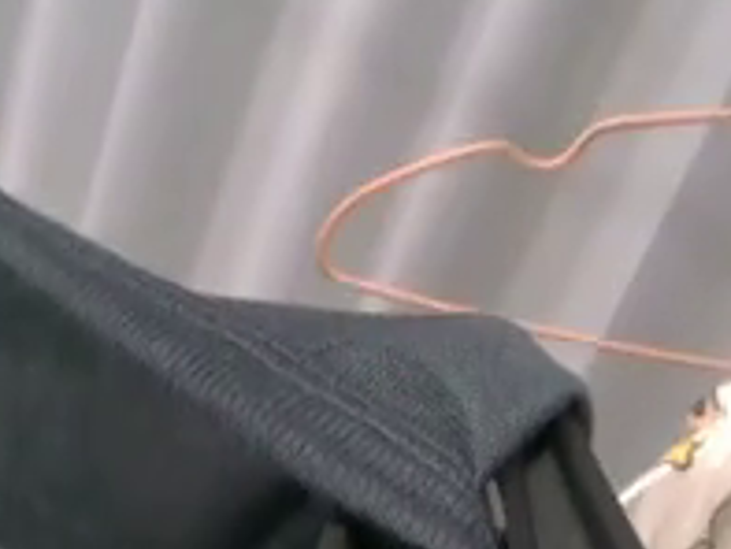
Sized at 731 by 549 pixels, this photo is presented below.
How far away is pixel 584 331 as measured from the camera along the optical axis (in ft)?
4.079

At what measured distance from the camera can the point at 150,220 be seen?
154.4 cm

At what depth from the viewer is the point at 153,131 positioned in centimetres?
150.7

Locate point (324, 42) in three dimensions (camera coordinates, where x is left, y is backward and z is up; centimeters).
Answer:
(4.6, -136.1, 25.2)

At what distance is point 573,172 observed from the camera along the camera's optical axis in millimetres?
1237

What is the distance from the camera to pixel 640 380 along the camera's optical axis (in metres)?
1.212

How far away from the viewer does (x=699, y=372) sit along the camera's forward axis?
1178 millimetres

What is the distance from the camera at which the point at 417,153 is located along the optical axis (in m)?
1.323

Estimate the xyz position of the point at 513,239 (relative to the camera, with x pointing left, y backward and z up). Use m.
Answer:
(-0.156, -1.284, 0.035)

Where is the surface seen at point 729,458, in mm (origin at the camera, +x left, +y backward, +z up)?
(-138, -452, -70)

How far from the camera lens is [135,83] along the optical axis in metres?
1.497

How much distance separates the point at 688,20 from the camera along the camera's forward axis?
45.39 inches
